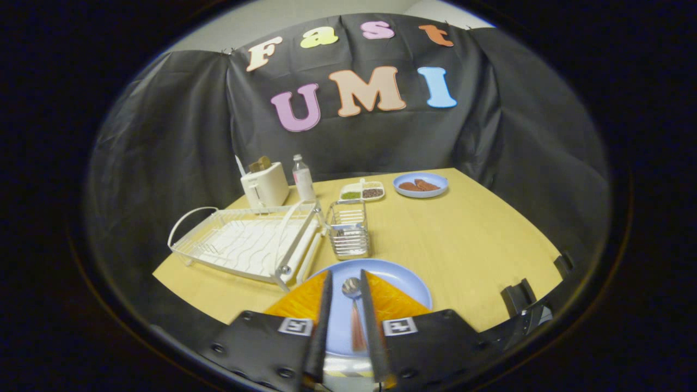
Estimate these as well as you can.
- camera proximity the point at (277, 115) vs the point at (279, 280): The point at (279, 280)
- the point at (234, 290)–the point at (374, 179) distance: 0.697 m
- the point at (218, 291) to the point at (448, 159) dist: 1.124 m
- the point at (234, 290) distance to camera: 0.291 m
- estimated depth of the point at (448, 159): 0.824 m
